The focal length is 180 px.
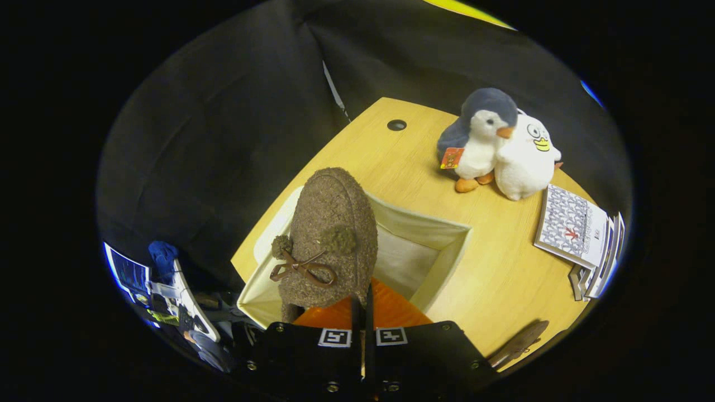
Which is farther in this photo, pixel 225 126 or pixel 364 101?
pixel 364 101

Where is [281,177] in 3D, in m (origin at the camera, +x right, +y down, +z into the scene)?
(-0.384, -0.170, 0.804)

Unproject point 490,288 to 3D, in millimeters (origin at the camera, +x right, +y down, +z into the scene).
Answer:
(240, 172, 249)

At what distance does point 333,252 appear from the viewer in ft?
0.372

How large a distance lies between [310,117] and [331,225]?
80.1cm

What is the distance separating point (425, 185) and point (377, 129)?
25.3 centimetres

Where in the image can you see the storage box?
[441,245]

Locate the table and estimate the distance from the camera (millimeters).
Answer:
(491, 279), 256 millimeters

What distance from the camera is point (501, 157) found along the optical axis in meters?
0.236

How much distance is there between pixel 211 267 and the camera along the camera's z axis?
695mm

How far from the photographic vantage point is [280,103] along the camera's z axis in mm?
568

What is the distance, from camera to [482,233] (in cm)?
29.9

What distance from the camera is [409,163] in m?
0.407

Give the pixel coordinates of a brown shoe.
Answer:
(329, 240)

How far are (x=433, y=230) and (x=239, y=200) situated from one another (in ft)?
2.622

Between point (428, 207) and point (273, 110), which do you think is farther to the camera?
point (273, 110)

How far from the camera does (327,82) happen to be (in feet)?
2.087

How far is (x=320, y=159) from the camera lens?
0.483 metres

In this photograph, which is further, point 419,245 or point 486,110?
point 419,245

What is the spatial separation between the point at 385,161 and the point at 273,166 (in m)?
0.556
